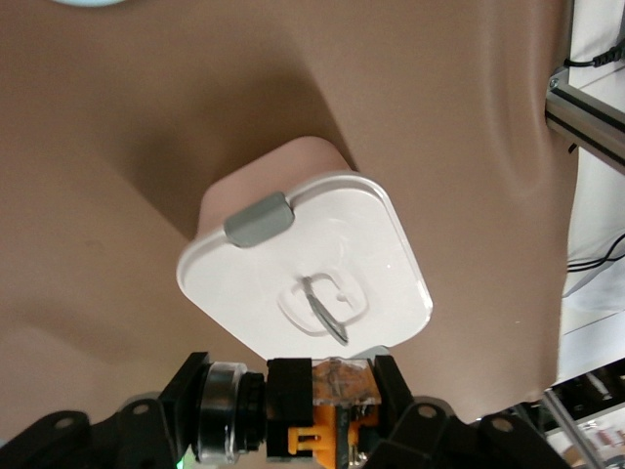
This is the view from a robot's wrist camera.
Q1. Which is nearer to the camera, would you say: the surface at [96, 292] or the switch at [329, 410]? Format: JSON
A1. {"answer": "switch at [329, 410]"}

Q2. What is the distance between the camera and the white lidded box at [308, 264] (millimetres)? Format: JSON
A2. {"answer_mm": 408}

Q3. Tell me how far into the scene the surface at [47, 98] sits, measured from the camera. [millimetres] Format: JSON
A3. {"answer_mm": 384}

